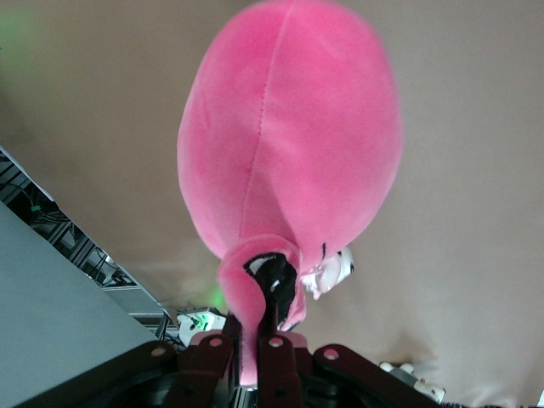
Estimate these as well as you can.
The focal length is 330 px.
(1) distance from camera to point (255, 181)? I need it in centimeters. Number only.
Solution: 15.2
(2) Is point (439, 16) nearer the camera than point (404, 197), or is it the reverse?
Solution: point (439, 16)
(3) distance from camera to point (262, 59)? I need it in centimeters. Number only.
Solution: 16.0
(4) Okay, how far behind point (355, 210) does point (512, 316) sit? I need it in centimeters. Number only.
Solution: 64.5
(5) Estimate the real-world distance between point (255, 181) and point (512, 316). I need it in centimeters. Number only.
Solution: 96.3
